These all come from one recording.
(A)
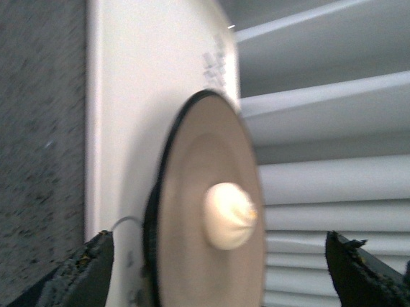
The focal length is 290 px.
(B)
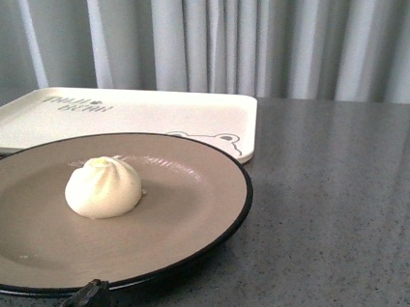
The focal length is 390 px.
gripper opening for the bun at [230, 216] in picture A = 0.047 m.
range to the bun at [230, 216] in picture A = 0.234 m.
